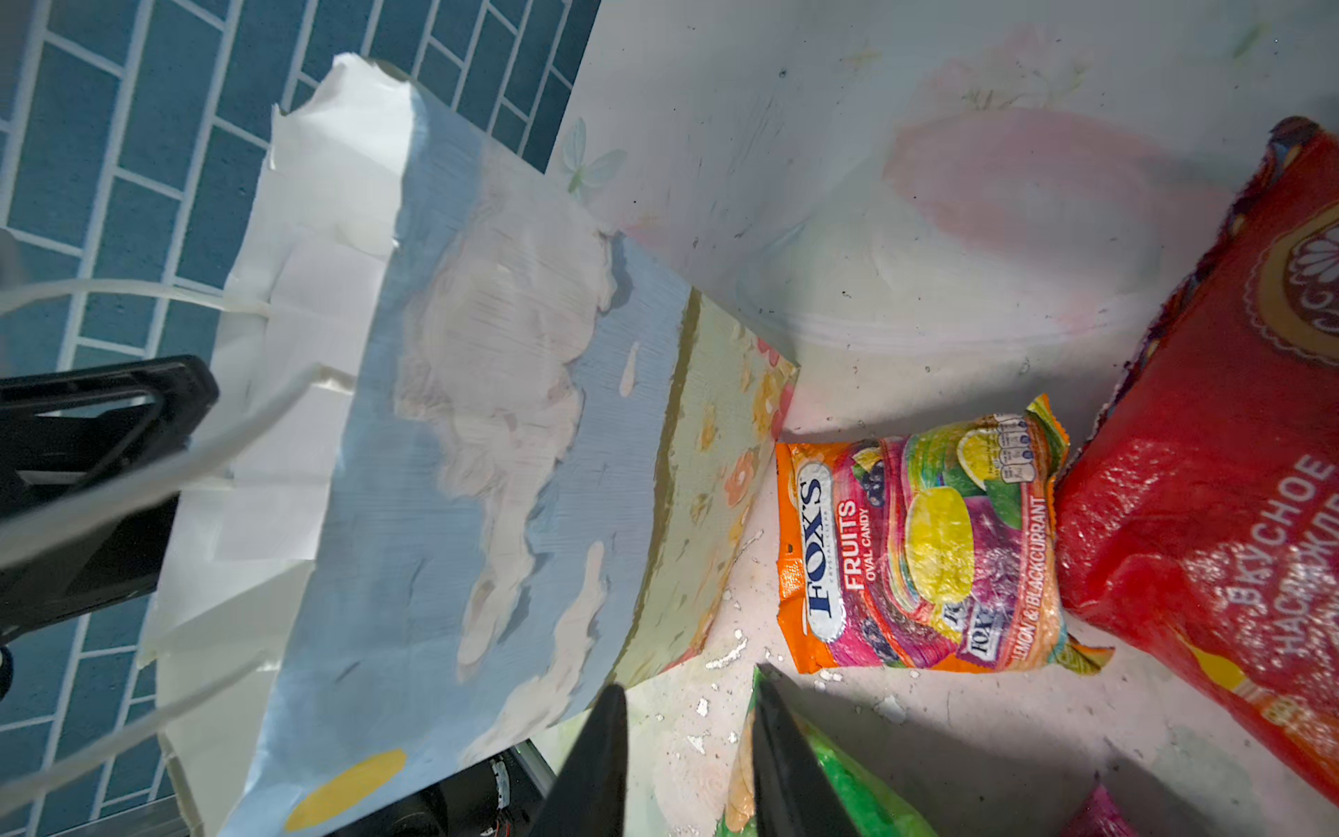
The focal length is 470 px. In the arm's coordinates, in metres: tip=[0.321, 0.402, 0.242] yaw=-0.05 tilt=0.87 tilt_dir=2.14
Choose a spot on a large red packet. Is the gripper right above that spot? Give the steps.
Large red packet: at (1197, 495)
Where the gripper would land: (881, 604)
Offset right in the image ~ 0.115 m
Offset up in the image ~ 0.046 m
Image right, in the arm's axes = (cos(yaw), sin(yaw)) = (cos(-0.05), sin(-0.05)) = (0.999, -0.050)
Image up, in the arm's axes = (-sin(yaw), cos(yaw)) = (0.050, 0.999)
Move = offset right * image right + offset up * image up = 0.115 * (0.999, -0.050) + 0.046 * (0.050, 0.999) = (0.117, 0.040) m
Target = tip + move = (0.321, 0.402) + (0.117, 0.040) = (0.438, 0.442) m
Length of the move = sqrt(0.117**2 + 0.040**2) = 0.124 m
Lined up (within 0.02 m)? 0.124 >= 0.02, so no
